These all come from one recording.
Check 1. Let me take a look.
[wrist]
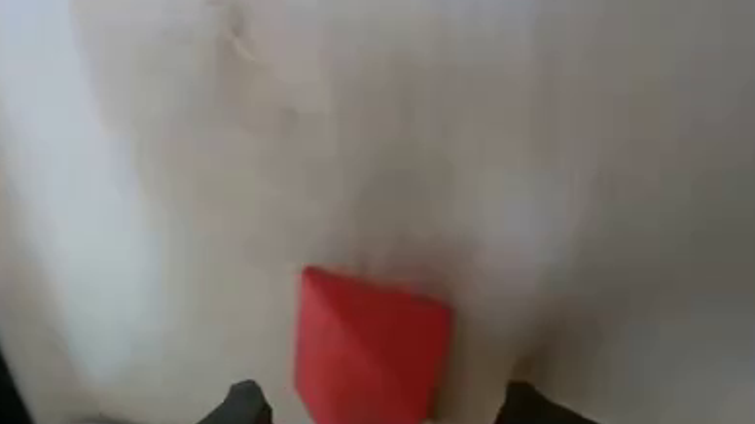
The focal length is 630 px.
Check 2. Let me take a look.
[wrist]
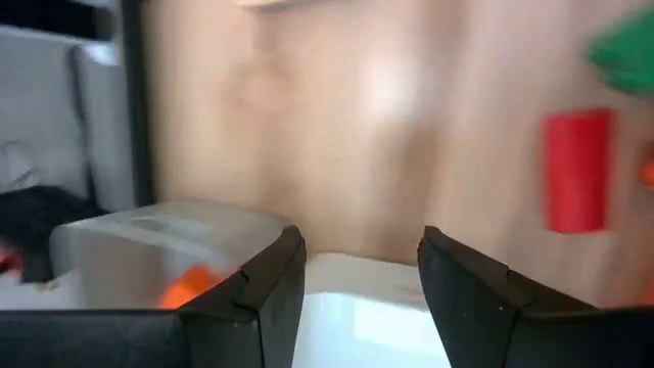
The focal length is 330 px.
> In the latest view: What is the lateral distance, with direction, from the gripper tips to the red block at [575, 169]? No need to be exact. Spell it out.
Right: eleven centimetres
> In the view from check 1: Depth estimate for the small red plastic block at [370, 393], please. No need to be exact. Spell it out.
Eleven centimetres
